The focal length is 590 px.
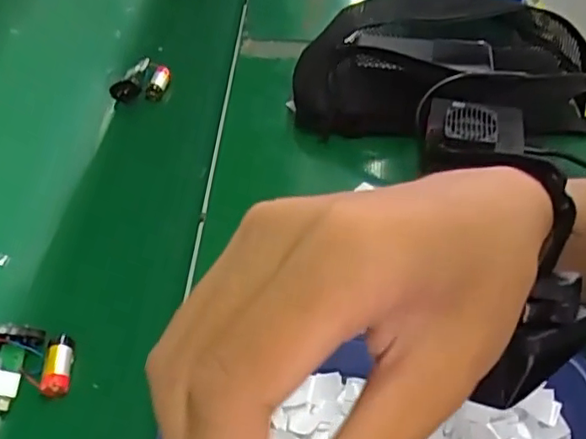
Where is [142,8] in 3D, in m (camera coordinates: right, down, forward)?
(-0.171, -0.241, 0.676)

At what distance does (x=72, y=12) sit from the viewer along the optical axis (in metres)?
0.662

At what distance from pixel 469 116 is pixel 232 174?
20.0 centimetres

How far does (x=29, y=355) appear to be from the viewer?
1.284 feet

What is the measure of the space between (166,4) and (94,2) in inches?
3.19

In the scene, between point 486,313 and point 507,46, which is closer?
point 486,313

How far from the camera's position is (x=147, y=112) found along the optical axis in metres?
0.578

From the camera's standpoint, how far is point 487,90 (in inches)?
19.12

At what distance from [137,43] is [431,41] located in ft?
1.030

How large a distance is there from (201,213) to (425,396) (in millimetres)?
384

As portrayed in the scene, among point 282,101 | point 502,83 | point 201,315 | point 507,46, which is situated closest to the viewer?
point 201,315

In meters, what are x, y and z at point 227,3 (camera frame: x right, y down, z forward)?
(-0.078, -0.259, 0.706)

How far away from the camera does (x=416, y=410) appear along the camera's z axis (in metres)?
0.141

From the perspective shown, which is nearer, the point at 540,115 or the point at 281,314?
the point at 281,314

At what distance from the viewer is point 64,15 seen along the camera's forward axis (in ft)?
2.159

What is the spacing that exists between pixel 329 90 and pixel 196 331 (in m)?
0.394

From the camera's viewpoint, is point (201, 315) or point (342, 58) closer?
point (201, 315)

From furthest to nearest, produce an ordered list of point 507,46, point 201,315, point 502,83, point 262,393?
point 507,46
point 502,83
point 201,315
point 262,393

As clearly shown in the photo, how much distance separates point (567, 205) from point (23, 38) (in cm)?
62.1

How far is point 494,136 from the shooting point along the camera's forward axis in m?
0.456

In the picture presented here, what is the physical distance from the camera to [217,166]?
490 mm

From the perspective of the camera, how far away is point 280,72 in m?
0.605

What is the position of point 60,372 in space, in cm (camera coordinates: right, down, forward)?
(-14.6, 9.7, 37.6)
